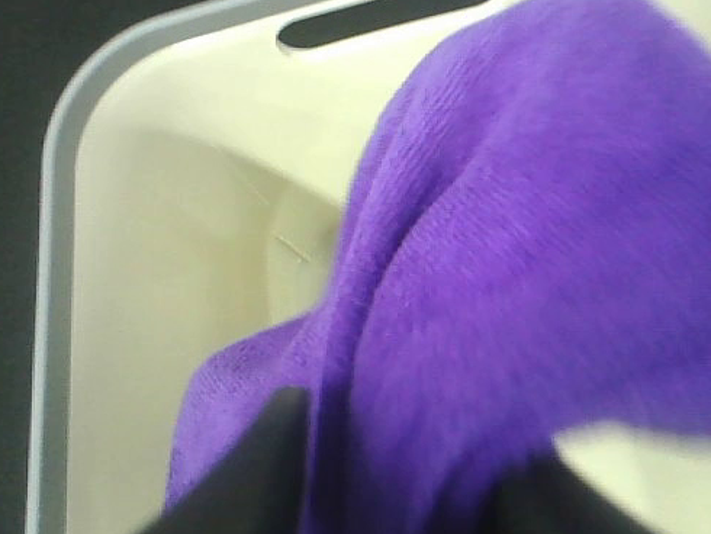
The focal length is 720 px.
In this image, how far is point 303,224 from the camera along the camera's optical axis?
1.387 ft

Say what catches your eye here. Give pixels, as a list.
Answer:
- folded towel (565,216)

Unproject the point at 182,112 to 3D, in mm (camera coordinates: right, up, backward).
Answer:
(-74, 66, -312)

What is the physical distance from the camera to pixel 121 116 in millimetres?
291

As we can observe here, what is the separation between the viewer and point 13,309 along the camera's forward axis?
19.62 inches

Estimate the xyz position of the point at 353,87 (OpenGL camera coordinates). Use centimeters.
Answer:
(-0.1, 7.8, -31.6)

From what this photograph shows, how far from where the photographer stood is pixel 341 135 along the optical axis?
34.9 centimetres

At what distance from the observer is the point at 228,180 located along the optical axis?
361 millimetres

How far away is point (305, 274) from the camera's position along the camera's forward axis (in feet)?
1.431

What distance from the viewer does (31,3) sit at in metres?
0.531

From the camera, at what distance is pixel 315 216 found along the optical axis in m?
0.420
